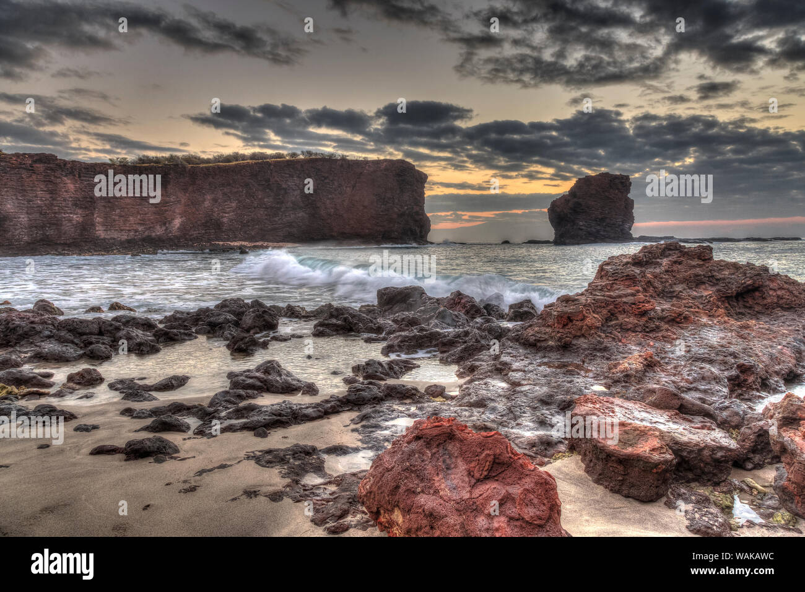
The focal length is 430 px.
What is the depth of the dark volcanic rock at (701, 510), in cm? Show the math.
Opposite edges: (674, 485), (718, 536)
True size ≈ 38.5 cm
Size in pixels = √((718 − 674)² + (536 − 485)²) = 67 px
Depth = focal length × true size ÷ size in pixels = 430 × 38.5 ÷ 67 = 247.1 cm
